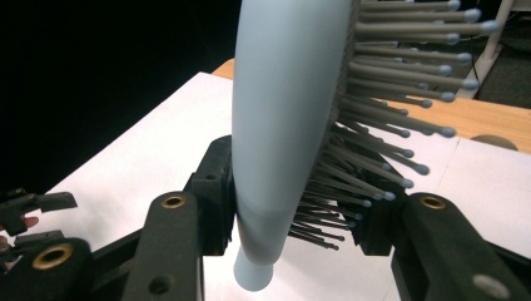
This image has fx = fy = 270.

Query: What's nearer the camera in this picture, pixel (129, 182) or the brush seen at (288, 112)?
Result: In the comparison between pixel (129, 182) and the brush seen at (288, 112), the closer to the camera is the brush seen at (288, 112).
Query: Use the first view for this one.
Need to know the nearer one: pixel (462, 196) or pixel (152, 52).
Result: When pixel (462, 196) and pixel (152, 52) are compared by distance to the camera, the closer is pixel (462, 196).
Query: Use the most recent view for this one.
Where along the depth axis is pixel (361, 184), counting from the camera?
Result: The estimated depth of pixel (361, 184) from the camera is 76 mm.
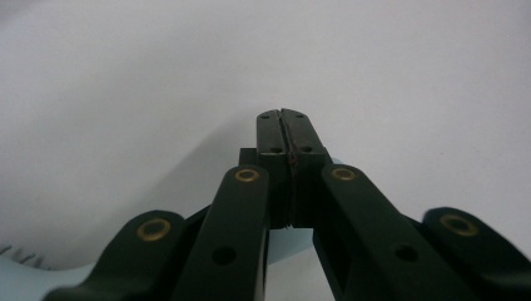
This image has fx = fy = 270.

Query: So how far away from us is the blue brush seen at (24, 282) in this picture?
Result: The blue brush seen at (24, 282) is at a depth of 85 mm.
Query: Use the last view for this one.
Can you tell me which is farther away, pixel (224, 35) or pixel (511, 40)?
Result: Given pixel (224, 35) and pixel (511, 40), the farther one from the lens is pixel (511, 40).
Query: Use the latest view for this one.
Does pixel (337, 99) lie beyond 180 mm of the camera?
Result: No
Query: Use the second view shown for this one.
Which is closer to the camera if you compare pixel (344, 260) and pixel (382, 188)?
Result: Between pixel (382, 188) and pixel (344, 260), the nearer to the camera turns out to be pixel (344, 260).
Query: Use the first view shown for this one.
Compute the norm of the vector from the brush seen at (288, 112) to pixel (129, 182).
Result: The 3D distance between the brush seen at (288, 112) and pixel (129, 182) comes to 441 mm.
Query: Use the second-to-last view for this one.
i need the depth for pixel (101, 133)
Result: The scene depth at pixel (101, 133) is 1102 mm.
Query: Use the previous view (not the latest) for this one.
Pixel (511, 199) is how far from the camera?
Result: Pixel (511, 199) appears at a camera distance of 260 mm.
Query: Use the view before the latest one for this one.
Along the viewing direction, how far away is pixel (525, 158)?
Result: In camera coordinates, pixel (525, 158) has a depth of 284 mm.
